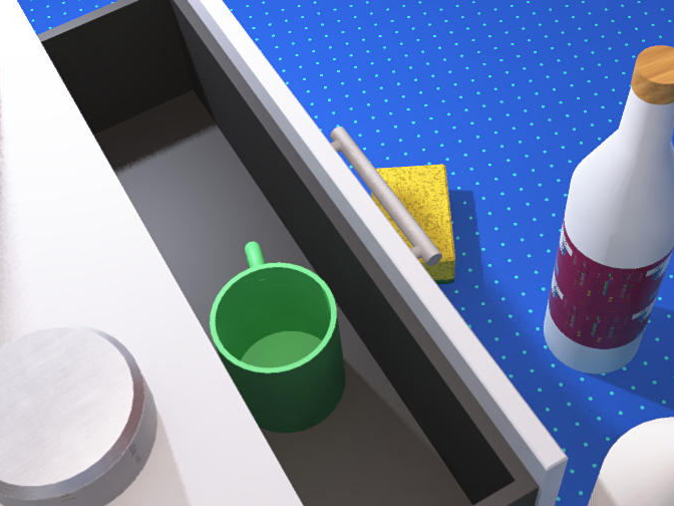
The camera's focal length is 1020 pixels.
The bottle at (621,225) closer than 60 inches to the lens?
Yes.

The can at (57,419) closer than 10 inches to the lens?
No.

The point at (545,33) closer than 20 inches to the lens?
No.

